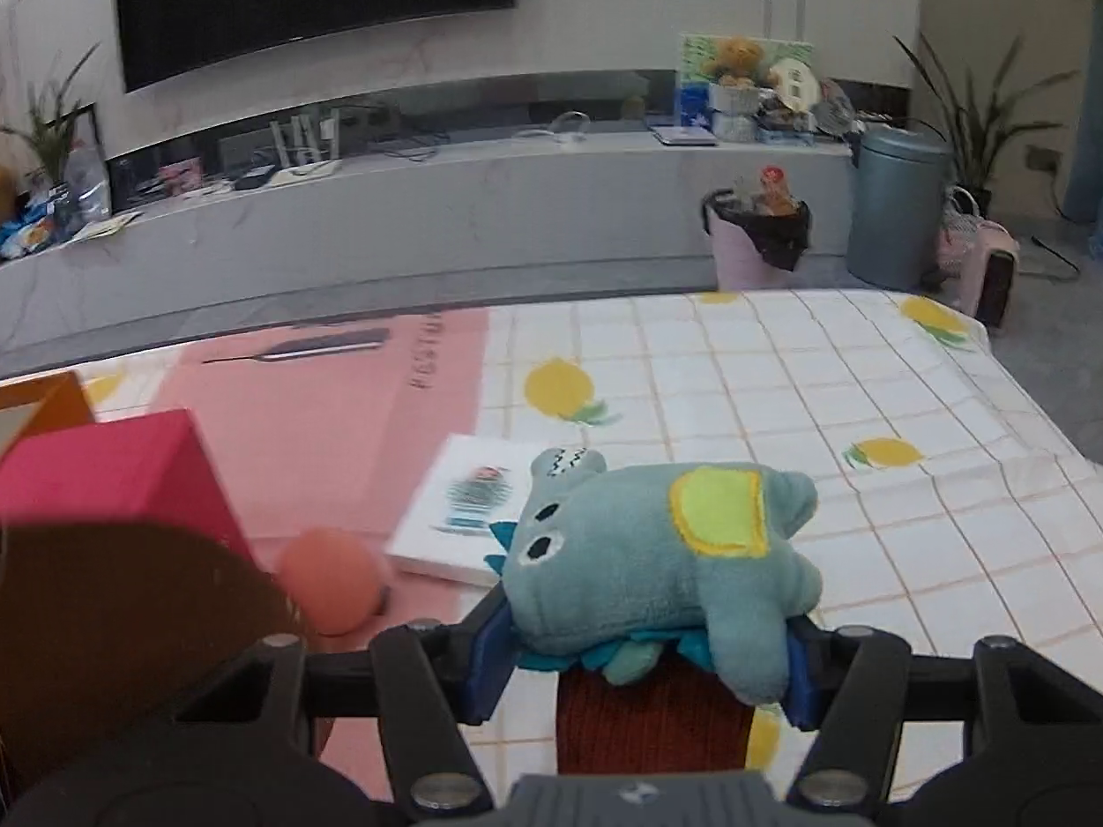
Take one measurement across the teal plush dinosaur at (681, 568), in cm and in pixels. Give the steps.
Physical span ≈ 5.9 cm
Edges: (514, 531), (819, 599)
Apparent span = √((819 − 514)² + (599 − 531)²) = 312 px
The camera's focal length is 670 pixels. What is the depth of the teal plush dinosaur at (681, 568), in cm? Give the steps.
Distance from the camera = focal length × physical span ÷ apparent span = 670 × 5.9 ÷ 312 = 12.7 cm
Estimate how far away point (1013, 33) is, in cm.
161.1
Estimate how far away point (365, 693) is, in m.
0.08
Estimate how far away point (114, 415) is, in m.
0.41
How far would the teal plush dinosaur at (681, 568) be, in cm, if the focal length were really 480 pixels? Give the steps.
Distance from the camera = focal length × physical span ÷ apparent span = 480 × 5.9 ÷ 312 = 9.1 cm
